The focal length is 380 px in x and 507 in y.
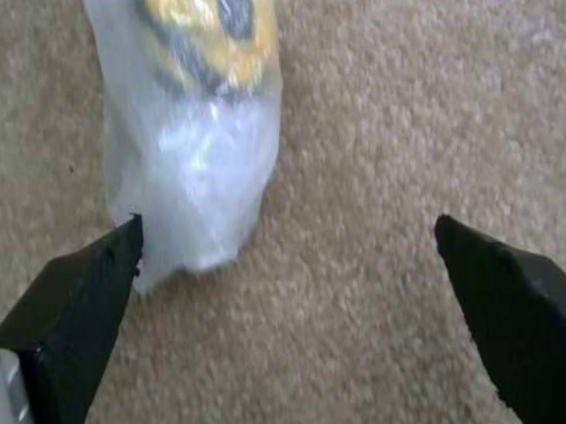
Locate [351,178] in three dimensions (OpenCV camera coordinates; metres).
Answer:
(0.027, -0.010, 0.151)

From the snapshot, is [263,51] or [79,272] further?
[263,51]

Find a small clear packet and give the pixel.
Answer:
(186, 125)

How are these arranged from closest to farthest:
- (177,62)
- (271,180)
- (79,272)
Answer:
1. (79,272)
2. (177,62)
3. (271,180)

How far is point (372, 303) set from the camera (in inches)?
5.25

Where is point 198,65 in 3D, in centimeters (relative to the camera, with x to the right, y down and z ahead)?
(-2.6, -3.4, 11.6)

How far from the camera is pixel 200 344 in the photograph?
12.8 cm

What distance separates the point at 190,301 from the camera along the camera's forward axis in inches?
5.26

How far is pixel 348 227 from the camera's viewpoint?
0.144 m

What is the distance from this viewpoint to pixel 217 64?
0.384 feet

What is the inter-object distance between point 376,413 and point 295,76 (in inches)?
4.27

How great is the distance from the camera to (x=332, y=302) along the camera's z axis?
134mm

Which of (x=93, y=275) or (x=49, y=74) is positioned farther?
(x=49, y=74)

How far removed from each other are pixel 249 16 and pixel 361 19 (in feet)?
0.245

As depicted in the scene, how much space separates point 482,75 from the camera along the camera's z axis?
166 mm

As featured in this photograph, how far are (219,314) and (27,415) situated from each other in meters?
0.070

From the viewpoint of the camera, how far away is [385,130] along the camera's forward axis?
0.521ft

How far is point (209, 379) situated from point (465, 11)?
0.165 metres
